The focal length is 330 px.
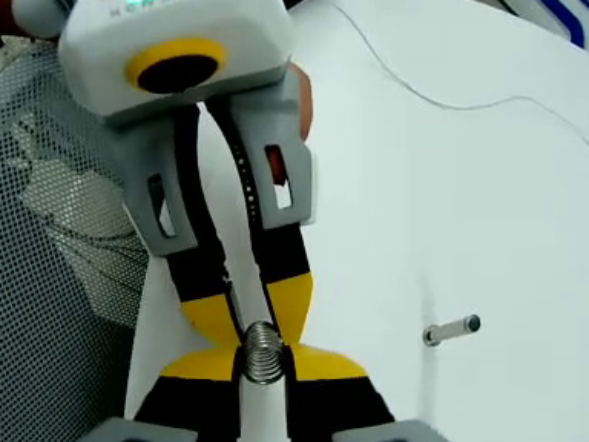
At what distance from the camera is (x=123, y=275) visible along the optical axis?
0.769 ft

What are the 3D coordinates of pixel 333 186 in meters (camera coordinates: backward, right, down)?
(-0.274, 0.034, -0.029)

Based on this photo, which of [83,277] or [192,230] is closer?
[192,230]

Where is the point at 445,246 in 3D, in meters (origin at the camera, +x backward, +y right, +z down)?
(-0.256, 0.129, 0.023)

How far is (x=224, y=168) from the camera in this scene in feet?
0.90

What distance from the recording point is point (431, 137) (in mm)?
310

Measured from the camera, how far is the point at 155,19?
5.6 centimetres

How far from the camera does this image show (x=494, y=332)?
0.735 ft

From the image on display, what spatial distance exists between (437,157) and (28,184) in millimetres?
348

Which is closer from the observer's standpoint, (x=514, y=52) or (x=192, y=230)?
(x=192, y=230)

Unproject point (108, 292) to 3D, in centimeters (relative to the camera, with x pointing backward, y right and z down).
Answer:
(-21.9, -14.3, 5.9)

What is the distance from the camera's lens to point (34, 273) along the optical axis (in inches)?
6.28

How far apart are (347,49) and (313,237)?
262mm

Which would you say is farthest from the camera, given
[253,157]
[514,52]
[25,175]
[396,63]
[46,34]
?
[514,52]

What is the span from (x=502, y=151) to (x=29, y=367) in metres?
0.48

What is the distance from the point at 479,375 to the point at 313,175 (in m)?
0.22

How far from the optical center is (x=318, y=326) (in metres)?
0.22

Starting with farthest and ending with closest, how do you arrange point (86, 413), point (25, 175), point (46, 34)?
point (86, 413) → point (25, 175) → point (46, 34)

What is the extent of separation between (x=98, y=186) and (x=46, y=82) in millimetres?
90

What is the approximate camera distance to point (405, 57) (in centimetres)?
37.2

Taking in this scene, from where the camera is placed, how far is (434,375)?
0.21 metres
